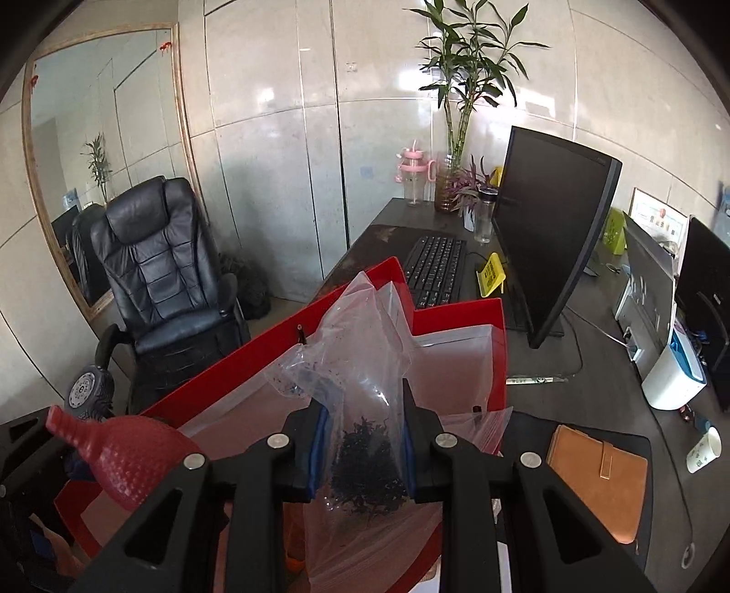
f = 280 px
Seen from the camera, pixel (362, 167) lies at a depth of 1148 millimetres.
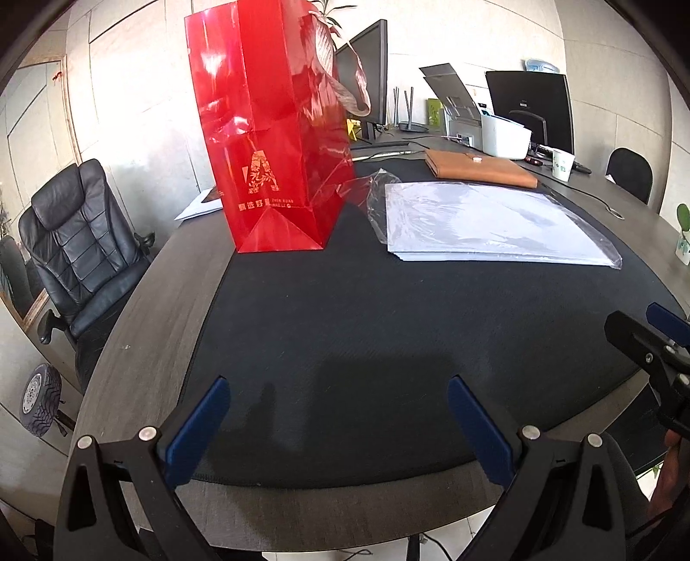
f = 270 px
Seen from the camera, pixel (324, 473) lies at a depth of 116 millimetres.
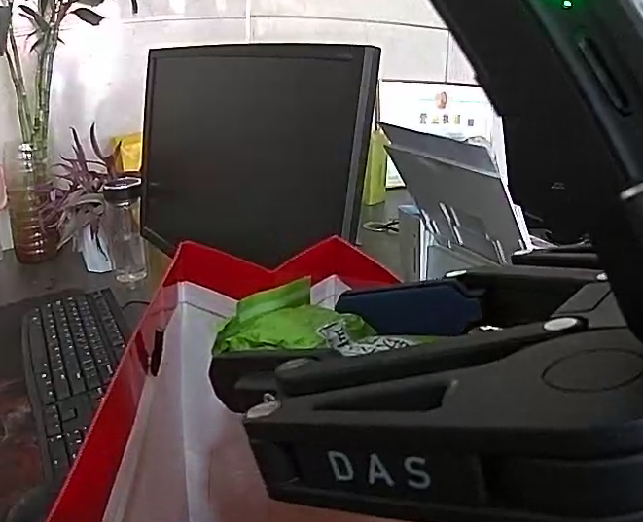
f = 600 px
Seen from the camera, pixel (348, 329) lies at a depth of 198 millimetres.
